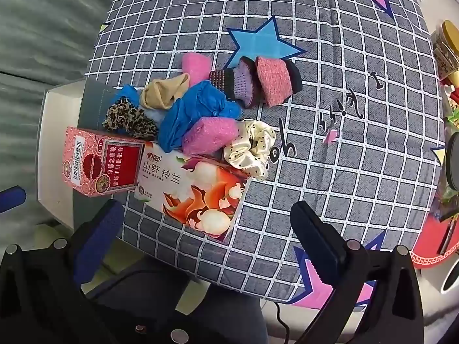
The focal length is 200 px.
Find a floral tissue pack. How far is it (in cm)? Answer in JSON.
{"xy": [197, 191], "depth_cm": 24.2}
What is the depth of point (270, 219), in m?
0.27
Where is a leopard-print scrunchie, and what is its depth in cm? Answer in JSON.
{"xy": [129, 116], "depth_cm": 27.1}
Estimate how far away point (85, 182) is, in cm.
20.6
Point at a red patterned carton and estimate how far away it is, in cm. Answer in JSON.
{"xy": [100, 165], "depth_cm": 21.4}
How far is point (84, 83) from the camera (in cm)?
28.8
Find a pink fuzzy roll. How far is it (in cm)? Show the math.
Pixel: (210, 134)
Edges: (184, 136), (237, 136)
Apparent span = 237 - 184 = 53 px
Real span ≈ 6.6 cm
Distance from the camera = focal length × real span / apparent span = 200 × 6.6 / 53 = 24.9 cm
